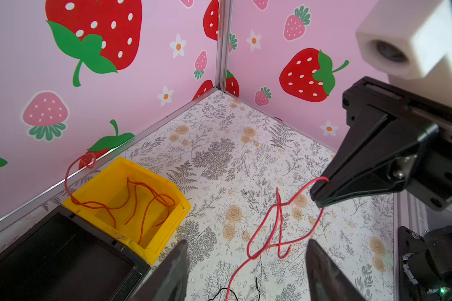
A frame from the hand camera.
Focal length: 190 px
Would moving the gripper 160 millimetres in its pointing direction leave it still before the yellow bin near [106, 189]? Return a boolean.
true
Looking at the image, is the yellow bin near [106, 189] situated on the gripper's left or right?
To center on the yellow bin near [106, 189], the arm must translate left.
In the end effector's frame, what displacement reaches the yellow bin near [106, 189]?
In the end effector's own frame, reaching the yellow bin near [106, 189] takes a move of 292 millimetres left, 171 millimetres down and 249 millimetres forward.
